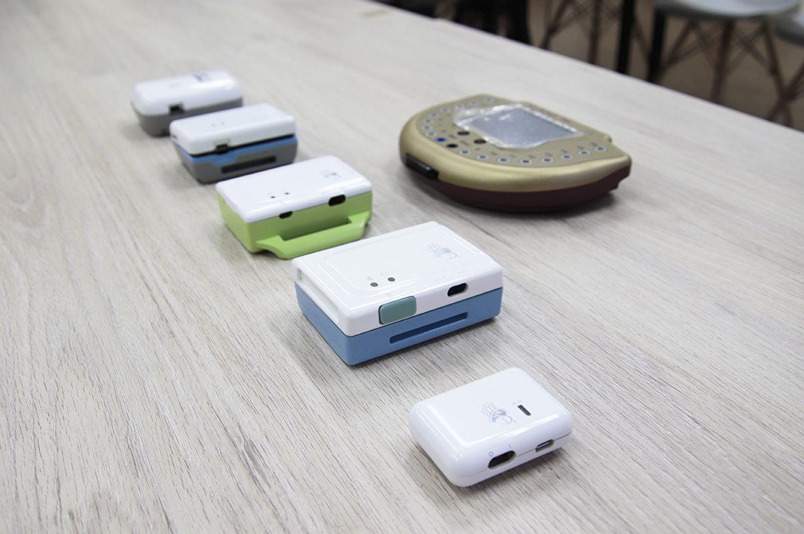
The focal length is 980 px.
camera depth of the blue plastic base at x=400, y=328: 43.3 cm
camera depth of the white and gray device at x=489, y=426: 38.4 cm
depth at the gold oval device at x=510, y=155: 54.1 cm
the point at x=76, y=149 observed depth: 63.2 cm
lens-to-brown base of oval device at x=528, y=197 distance: 52.9 cm
